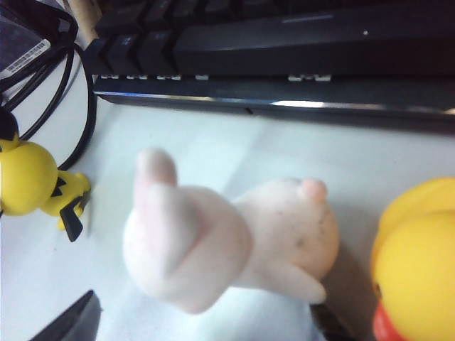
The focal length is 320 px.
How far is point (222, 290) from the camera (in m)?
0.083
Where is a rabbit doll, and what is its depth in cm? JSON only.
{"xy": [221, 242], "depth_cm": 8.0}
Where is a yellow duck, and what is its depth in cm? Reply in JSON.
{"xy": [416, 263], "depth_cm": 6.2}
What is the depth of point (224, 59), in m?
0.124
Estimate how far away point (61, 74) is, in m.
0.245
